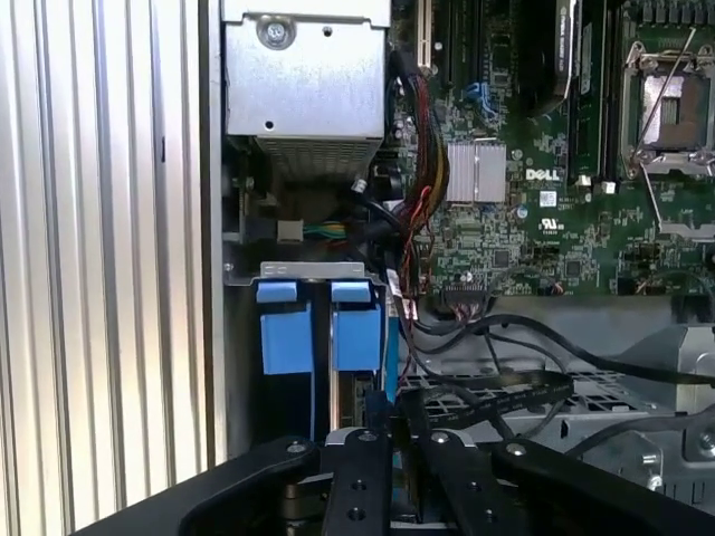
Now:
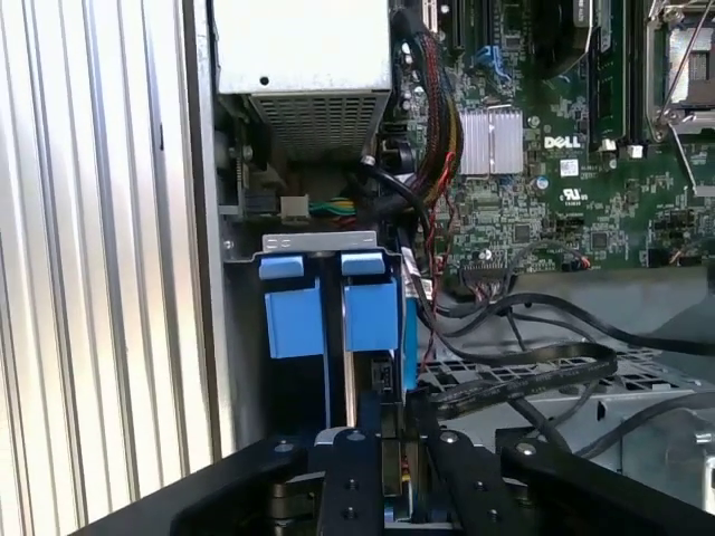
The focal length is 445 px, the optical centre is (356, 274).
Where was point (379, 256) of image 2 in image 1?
[366, 285]
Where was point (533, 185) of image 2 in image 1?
[514, 214]
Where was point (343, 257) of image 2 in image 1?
[333, 285]
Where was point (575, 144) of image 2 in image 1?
[555, 177]
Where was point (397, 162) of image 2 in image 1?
[387, 187]
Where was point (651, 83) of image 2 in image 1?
[626, 124]
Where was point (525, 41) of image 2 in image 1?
[512, 79]
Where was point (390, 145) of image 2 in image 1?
[381, 171]
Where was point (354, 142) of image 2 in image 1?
[348, 170]
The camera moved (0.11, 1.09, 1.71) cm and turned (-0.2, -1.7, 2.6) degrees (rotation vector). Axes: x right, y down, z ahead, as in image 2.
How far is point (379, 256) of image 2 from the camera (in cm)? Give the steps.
Same point in image 1: (366, 285)
Lens distortion: small
Without the rotation = (366, 285) rotated by (0.2, 1.7, -2.6) degrees = (380, 283)
Parallax in y = 283 - 256 = 27 px
Pixels from centre = 283 - 274 = 9 px
Depth = (focal length · move down - pixels from centre · move ahead) / parallax = (445 · 1.09 - 9 · 1.71) / 27 = (485.05 - 15.39) / 27 = 469.66 / 27 = 17.4 cm
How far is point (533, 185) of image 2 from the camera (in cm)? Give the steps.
Same point in image 1: (514, 214)
Lens distortion: small
Without the rotation = (514, 214) rotated by (0.2, 1.7, -2.6) degrees = (526, 204)
Parallax in y = 204 - 185 = 19 px
Pixels from centre = 204 - 274 = -70 px
Depth = (focal length · move down - pixels from centre · move ahead) / parallax = (445 · 1.09 - (-70) · 1.71) / 19 = (485.05 - (-119.7)) / 19 = 604.75 / 19 = 31.8 cm
